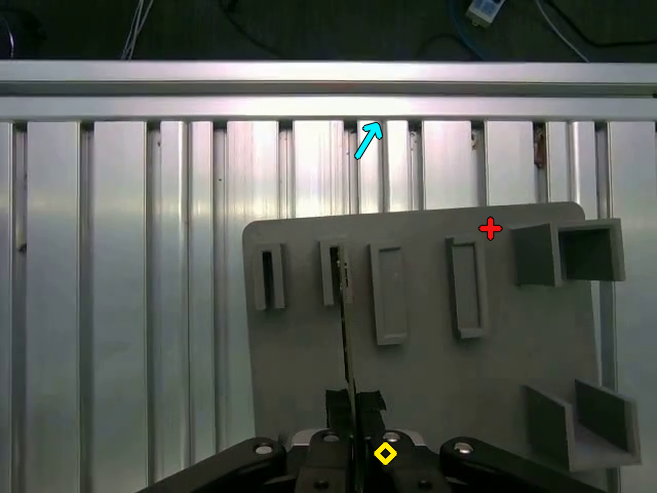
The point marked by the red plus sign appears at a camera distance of 242 millimetres.
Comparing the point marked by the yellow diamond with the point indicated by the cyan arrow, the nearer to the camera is the point marked by the yellow diamond.
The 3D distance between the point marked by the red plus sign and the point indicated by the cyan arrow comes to 93 millimetres.
